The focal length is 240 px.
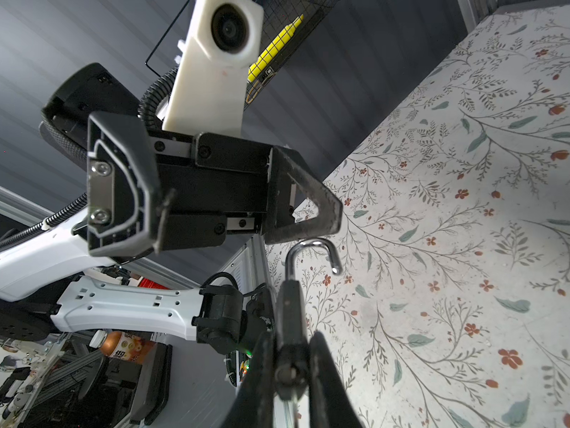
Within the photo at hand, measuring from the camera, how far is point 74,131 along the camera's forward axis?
178 millimetres

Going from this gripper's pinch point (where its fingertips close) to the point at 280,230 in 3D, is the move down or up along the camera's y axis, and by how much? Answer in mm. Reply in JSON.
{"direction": "up", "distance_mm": 38}

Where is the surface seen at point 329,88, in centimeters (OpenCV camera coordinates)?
(10.6, -28.0, 56.2)

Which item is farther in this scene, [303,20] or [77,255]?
[303,20]

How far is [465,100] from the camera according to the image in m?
0.419

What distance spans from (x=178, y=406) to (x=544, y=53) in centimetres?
94.0

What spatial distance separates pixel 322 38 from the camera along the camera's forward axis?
0.509 metres

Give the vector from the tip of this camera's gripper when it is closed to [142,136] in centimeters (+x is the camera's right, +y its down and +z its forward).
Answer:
(-6.3, -7.9, 0.8)

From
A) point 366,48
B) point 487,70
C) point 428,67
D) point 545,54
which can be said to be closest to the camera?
point 545,54

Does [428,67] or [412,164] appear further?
[428,67]

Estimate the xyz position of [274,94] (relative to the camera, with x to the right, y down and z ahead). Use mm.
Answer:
(-25, -258, 548)

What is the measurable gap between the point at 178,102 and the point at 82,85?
0.272 feet

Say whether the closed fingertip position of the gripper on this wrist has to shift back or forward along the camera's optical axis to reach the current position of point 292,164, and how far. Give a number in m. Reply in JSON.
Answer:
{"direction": "forward", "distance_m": 0.053}

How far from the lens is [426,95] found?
500mm

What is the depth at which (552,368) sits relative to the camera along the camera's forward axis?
0.674 feet

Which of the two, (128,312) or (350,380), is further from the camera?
(128,312)

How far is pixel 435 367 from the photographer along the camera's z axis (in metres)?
0.264

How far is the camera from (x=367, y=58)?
1.791ft

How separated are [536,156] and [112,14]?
693 millimetres

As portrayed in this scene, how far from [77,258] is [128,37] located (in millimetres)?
399

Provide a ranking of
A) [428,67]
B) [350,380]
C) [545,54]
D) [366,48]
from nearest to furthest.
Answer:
[350,380]
[545,54]
[366,48]
[428,67]

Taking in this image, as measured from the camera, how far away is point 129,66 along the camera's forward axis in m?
0.470

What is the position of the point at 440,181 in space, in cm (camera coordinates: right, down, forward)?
(25.0, -4.9, 37.6)

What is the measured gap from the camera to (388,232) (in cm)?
39.7

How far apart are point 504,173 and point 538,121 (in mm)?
84

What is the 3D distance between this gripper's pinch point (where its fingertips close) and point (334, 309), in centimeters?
32.8

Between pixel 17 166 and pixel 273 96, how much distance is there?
56.1 centimetres
